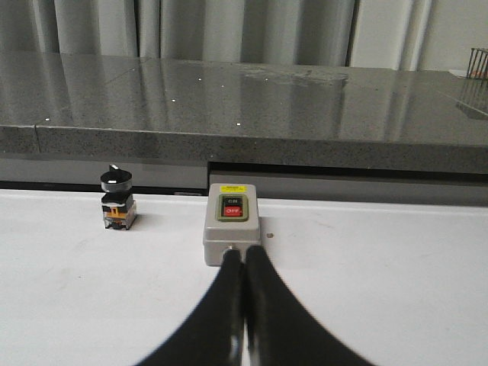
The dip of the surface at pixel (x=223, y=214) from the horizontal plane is 5 degrees.
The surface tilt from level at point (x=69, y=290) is 0 degrees.
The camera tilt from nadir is 64 degrees.
